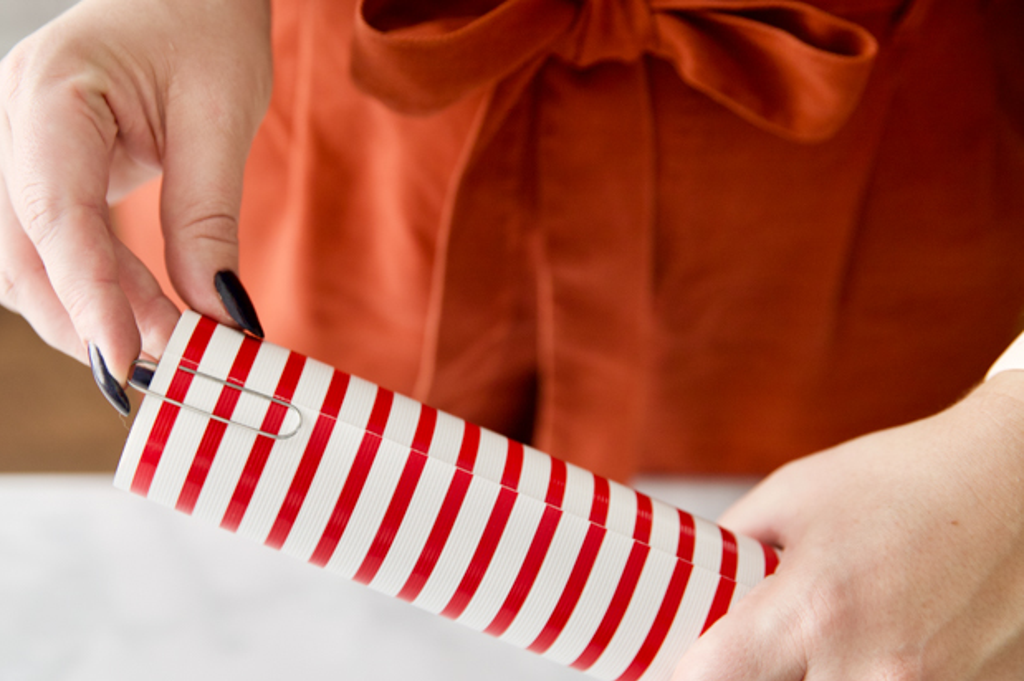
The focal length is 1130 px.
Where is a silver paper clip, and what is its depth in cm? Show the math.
Location: (149, 372)
Endpoints: (129, 374), (301, 425)
Apparent size = √((301 − 129)² + (425 − 374)²) = 179 px
Actual size ≈ 4.6 cm
Distance from the camera = focal length × actual size ÷ apparent size = 1130 × 4.6 ÷ 179 = 29.0 cm
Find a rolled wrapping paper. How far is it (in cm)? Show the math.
Location: (429, 506)
Endpoints: (146, 397), (722, 615)
Apparent size = √((722 − 146)² + (615 − 397)²) = 616 px
Actual size ≈ 16.9 cm
Distance from the camera = focal length × actual size ÷ apparent size = 1130 × 16.9 ÷ 616 = 31.0 cm
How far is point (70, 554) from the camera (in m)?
0.42
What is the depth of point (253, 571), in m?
0.42
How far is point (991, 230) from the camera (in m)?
0.41
